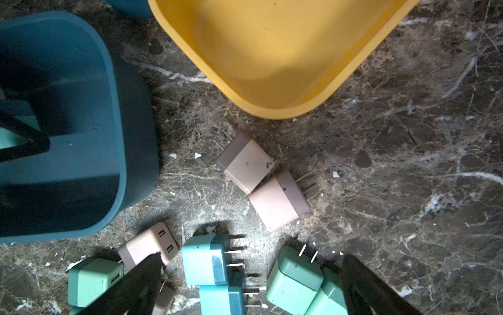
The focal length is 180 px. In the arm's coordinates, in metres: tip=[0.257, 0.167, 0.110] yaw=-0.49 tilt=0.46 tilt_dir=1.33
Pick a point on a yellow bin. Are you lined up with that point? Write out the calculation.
Yellow bin: at (278, 51)
Going straight down, the gripper lands at: (259, 216)
Error right in the image ≈ 0.017 m
Error up in the image ≈ 0.153 m
Image right, in the arm's axes = (cos(yaw), sin(yaw)) = (cos(-0.49), sin(-0.49)) = (0.882, -0.471)
Image up, in the arm's axes = (-sin(yaw), cos(yaw)) = (0.471, 0.882)
Move = error right × image right + error up × image up = 0.017 × (0.882, -0.471) + 0.153 × (0.471, 0.882) = (0.087, 0.127) m
Target = tip + move = (0.257, 0.167) + (0.087, 0.127) = (0.344, 0.294) m
Distance to move = √(0.087² + 0.127²) = 0.154 m
Lined up (within 0.02 m)? 0.154 ≥ 0.02, so no
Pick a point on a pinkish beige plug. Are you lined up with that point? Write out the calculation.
Pinkish beige plug: at (280, 204)
Going straight down, the gripper lands at: (259, 216)
Error right in the image ≈ 0.020 m
Error up in the image ≈ 0.012 m
Image right, in the arm's axes = (cos(yaw), sin(yaw)) = (cos(-0.49), sin(-0.49)) = (0.882, -0.471)
Image up, in the arm's axes = (-sin(yaw), cos(yaw)) = (0.471, 0.882)
Move = error right × image right + error up × image up = 0.020 × (0.882, -0.471) + 0.012 × (0.471, 0.882) = (0.023, 0.001) m
Target = tip + move = (0.257, 0.167) + (0.023, 0.001) = (0.280, 0.168) m
Distance to move = √(0.023² + 0.001²) = 0.023 m
Lined up (within 0.02 m)? 0.023 ≥ 0.02, so no
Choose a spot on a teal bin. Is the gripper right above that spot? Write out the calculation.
Teal bin: at (67, 188)
Going straight down, the gripper lands at: (259, 216)
Error right in the image ≈ -0.232 m
Error up in the image ≈ 0.014 m
Image right, in the arm's axes = (cos(yaw), sin(yaw)) = (cos(-0.49), sin(-0.49)) = (0.882, -0.471)
Image up, in the arm's axes = (-sin(yaw), cos(yaw)) = (0.471, 0.882)
Move = error right × image right + error up × image up = -0.232 × (0.882, -0.471) + 0.014 × (0.471, 0.882) = (-0.198, 0.122) m
Target = tip + move = (0.257, 0.167) + (-0.198, 0.122) = (0.059, 0.289) m
Distance to move = √((-0.198)² + 0.122²) = 0.233 m
Lined up (within 0.02 m)? 0.233 ≥ 0.02, so no
